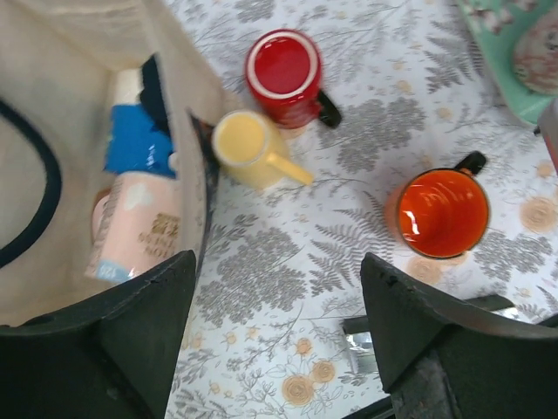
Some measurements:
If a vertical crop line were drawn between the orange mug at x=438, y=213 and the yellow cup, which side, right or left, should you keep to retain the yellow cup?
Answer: Left.
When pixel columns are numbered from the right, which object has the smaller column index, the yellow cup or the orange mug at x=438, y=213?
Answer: The orange mug.
